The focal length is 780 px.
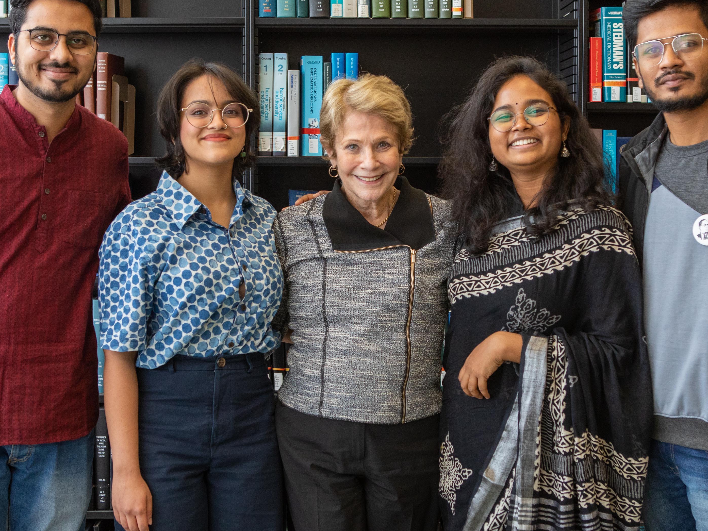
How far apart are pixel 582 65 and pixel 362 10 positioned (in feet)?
2.44

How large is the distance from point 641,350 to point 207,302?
91 centimetres

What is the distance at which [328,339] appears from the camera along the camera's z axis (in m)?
1.67

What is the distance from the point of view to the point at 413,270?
1684 millimetres

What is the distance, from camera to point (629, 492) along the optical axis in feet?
5.36

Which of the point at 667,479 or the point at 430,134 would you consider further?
the point at 430,134

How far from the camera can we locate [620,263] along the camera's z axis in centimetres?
163

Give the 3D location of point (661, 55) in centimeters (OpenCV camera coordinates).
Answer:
(66, -45, 164)

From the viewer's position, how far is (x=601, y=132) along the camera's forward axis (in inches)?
102

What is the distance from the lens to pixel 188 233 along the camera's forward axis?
1.63 m

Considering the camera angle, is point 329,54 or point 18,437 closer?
point 18,437

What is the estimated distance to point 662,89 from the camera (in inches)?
65.0

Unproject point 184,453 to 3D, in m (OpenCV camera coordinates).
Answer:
(-0.35, 0.39, 1.65)

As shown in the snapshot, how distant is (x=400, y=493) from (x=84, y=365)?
29.9 inches

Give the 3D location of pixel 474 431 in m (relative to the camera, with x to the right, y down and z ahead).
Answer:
(0.26, 0.35, 1.66)

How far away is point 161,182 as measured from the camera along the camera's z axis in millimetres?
1711

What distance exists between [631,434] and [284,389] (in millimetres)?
754

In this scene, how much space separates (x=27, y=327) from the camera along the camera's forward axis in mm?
1704

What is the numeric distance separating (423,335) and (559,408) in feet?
1.05

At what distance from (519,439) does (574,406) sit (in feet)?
0.44
